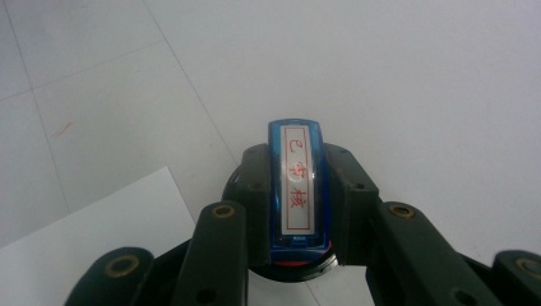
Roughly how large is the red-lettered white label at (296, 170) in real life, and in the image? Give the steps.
Actual size ≈ 3.3 cm
Endpoints: (296, 126), (298, 233)
Size in pixels = √((298 - 296)² + (233 - 126)²) = 107 px
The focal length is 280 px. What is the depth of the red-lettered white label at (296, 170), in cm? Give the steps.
Depth = focal length × actual size / size in pixels = 280 × 3.3 / 107 = 8.6 cm
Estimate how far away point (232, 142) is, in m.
0.169
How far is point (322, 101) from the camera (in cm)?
18.4
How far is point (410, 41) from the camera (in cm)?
20.9
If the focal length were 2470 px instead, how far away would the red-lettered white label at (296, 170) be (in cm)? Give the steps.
Depth = focal length × actual size / size in pixels = 2470 × 3.3 / 107 = 76.2 cm
